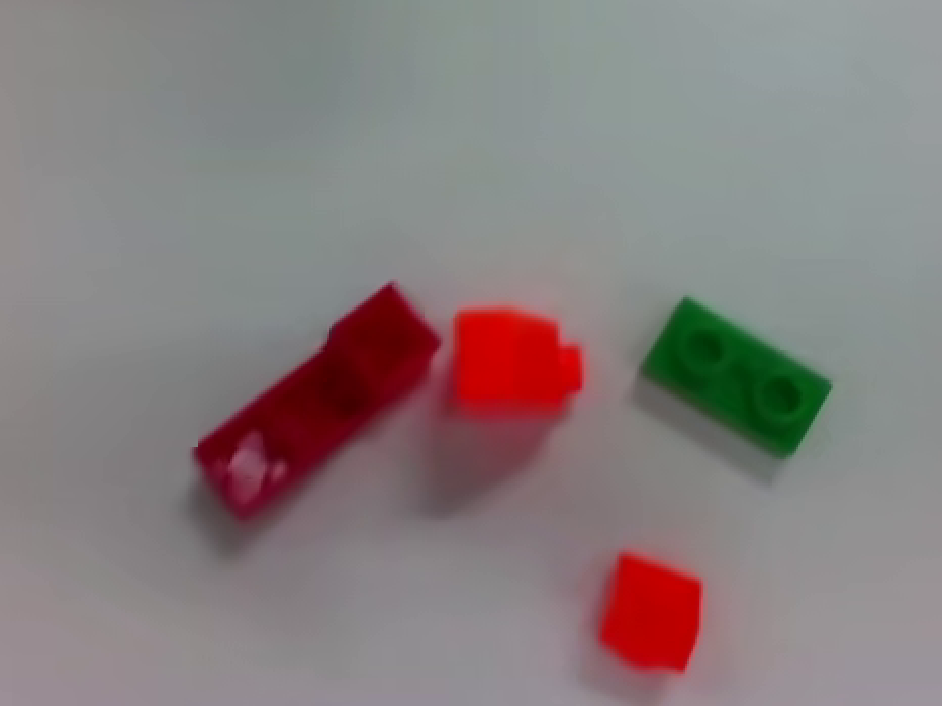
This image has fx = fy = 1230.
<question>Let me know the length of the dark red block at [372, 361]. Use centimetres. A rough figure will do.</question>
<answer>5</answer>
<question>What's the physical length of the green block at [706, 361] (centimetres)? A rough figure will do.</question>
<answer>3</answer>
